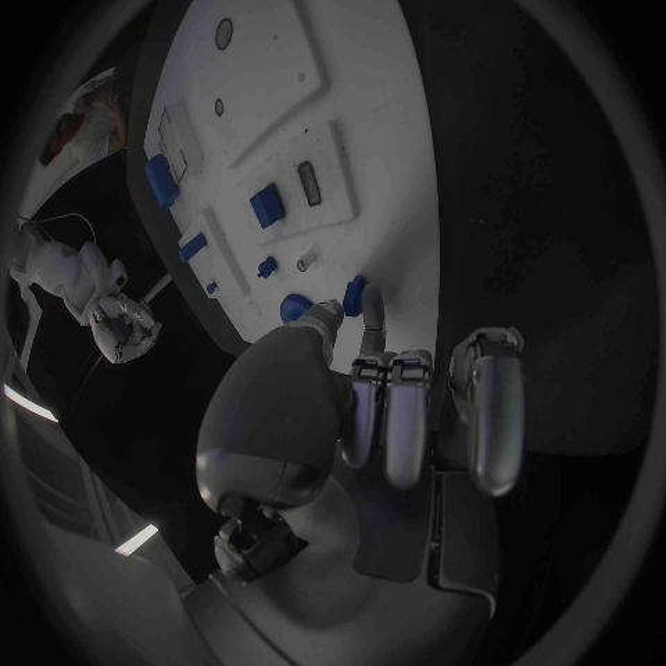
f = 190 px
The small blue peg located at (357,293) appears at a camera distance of 14.2 centimeters.
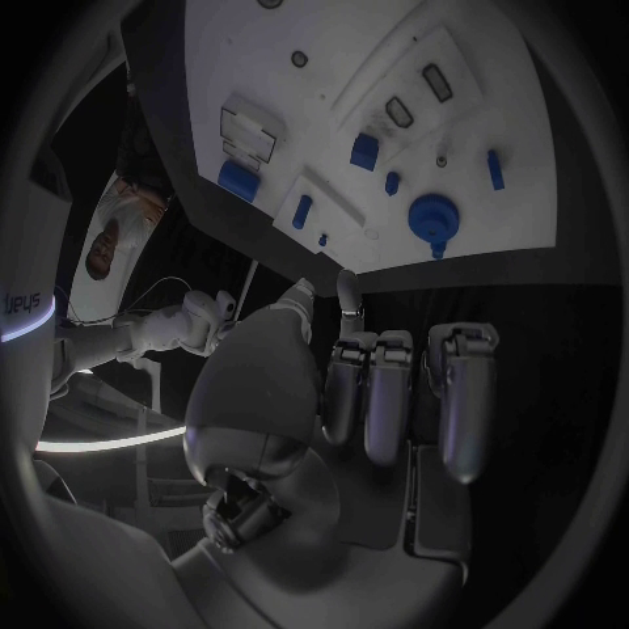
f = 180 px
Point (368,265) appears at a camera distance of 37.8 centimeters.
